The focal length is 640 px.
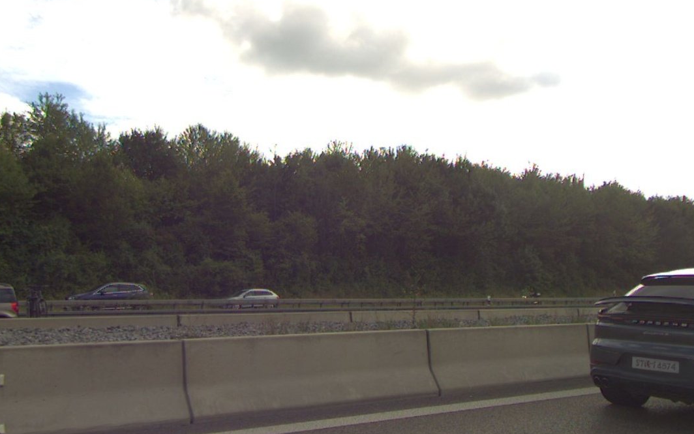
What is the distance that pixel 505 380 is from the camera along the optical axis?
238 inches

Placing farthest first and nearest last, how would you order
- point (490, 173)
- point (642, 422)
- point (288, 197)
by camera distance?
point (490, 173) > point (288, 197) > point (642, 422)

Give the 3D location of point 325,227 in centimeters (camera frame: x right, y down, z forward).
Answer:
(-233, 100, 6504)

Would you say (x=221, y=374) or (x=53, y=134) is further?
(x=53, y=134)

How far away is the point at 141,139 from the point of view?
6354 centimetres

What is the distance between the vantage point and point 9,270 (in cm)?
4295

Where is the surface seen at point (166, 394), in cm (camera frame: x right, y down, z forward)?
(-180, 171, 615)

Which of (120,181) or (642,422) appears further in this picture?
(120,181)

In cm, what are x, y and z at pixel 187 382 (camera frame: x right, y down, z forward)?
(-162, 161, 630)

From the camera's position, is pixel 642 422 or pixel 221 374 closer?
pixel 642 422

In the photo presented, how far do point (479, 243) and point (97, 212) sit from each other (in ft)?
136

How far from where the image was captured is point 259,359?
22.8 feet

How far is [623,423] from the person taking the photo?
553 cm

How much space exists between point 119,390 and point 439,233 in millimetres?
69090

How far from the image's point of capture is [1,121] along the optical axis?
56.8m

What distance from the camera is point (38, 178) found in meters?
49.8

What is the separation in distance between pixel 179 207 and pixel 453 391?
5234 centimetres

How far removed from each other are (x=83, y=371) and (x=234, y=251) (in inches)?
2087

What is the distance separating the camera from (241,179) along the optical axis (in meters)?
70.6

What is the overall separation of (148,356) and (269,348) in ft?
4.75

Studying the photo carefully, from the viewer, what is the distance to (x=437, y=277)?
71.5 meters

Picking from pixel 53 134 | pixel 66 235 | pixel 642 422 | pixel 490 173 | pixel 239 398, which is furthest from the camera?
pixel 490 173

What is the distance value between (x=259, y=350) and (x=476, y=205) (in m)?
68.3
